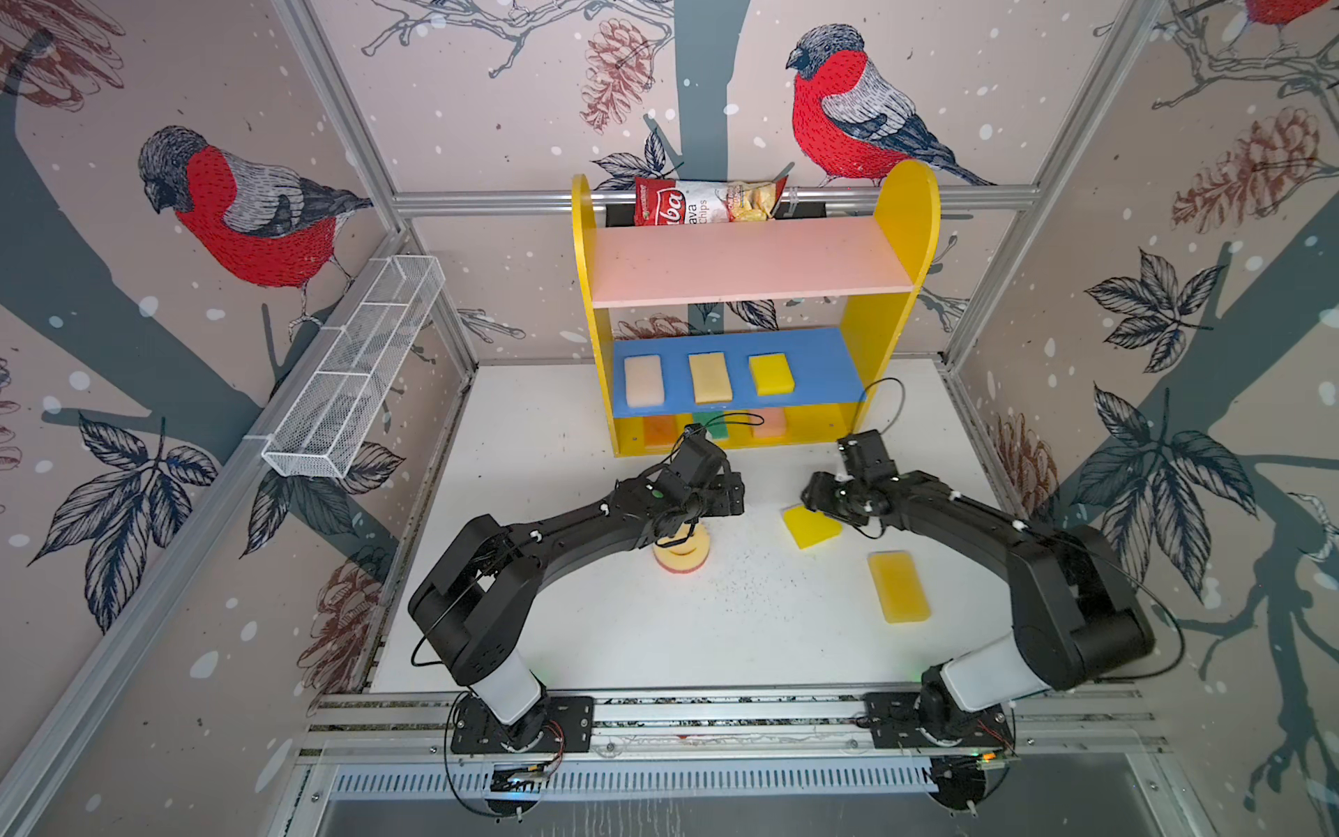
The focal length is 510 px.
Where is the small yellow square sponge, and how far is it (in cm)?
(772, 373), 99.5 cm
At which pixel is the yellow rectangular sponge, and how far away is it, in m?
(899, 589), 0.871 m
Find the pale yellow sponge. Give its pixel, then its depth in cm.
(712, 382), 98.0 cm
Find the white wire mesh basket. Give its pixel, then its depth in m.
(330, 421), 0.725 m
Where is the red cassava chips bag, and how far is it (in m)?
(657, 201), 0.879 m
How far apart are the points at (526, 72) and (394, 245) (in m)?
0.392
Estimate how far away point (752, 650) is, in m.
0.828
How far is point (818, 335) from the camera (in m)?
1.206
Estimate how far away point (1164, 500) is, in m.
0.716
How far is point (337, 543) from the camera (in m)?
0.815
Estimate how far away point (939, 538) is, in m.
0.606
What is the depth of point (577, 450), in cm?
107.0
